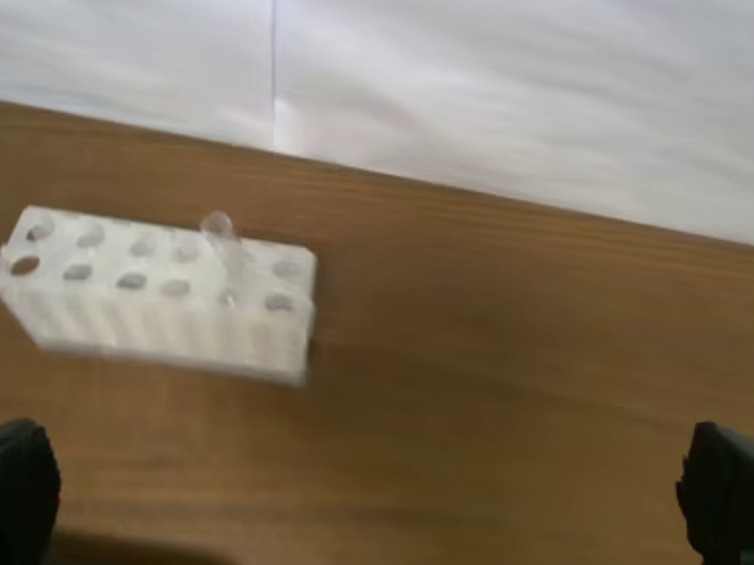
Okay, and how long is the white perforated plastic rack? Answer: 0.183 m
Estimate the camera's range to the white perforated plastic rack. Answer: 0.378 m
